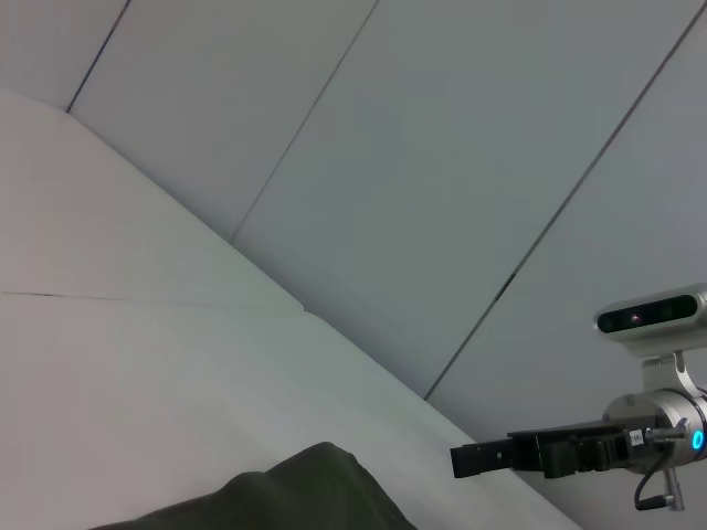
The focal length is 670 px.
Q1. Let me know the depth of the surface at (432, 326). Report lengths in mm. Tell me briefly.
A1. It's roughly 940 mm from the lens.

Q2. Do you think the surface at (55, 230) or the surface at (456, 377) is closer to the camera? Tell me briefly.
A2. I'd say the surface at (55, 230).

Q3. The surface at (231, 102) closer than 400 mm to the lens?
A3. Nope.

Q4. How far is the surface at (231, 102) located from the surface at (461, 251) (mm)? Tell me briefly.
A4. 445 mm or so.

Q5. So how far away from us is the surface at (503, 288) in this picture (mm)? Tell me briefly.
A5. That's 909 mm.

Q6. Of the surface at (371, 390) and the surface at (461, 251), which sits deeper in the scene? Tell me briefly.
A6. The surface at (461, 251) is farther.

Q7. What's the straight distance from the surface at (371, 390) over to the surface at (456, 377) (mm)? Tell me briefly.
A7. Roughly 176 mm.

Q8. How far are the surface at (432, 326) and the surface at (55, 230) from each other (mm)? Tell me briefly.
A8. My estimate is 503 mm.

